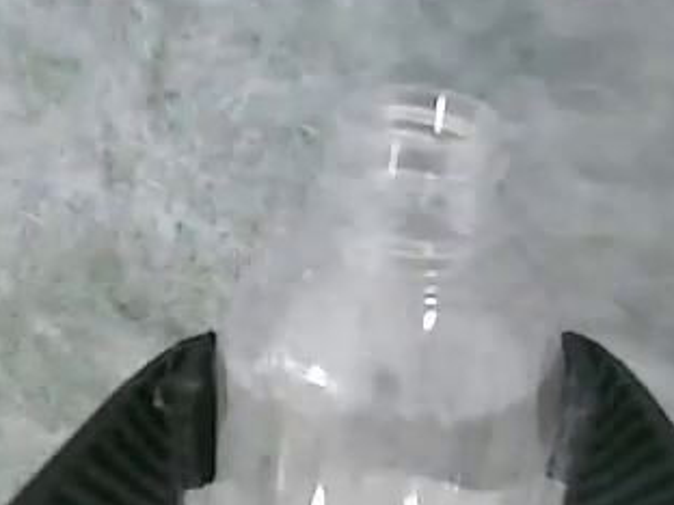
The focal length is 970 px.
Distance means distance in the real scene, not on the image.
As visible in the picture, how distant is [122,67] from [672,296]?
101mm

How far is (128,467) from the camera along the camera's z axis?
109 millimetres

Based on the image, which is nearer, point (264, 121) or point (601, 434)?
point (601, 434)

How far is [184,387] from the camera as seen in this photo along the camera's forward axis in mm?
122

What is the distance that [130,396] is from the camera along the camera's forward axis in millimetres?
120

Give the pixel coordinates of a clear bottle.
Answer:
[396,432]

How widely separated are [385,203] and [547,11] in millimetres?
39

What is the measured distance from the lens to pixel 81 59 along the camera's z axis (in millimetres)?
157

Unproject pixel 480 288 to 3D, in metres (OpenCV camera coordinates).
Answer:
(0.021, 0.005, 0.144)

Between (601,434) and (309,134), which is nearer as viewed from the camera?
(601,434)

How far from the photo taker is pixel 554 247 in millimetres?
165

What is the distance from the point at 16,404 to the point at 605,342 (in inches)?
4.32

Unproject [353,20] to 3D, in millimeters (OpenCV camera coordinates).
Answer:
(2, -36, 150)

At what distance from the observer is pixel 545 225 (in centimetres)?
16.3

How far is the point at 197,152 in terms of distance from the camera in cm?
16.3

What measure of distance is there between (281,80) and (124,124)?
2.7 cm

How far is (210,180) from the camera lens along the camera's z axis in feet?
0.541
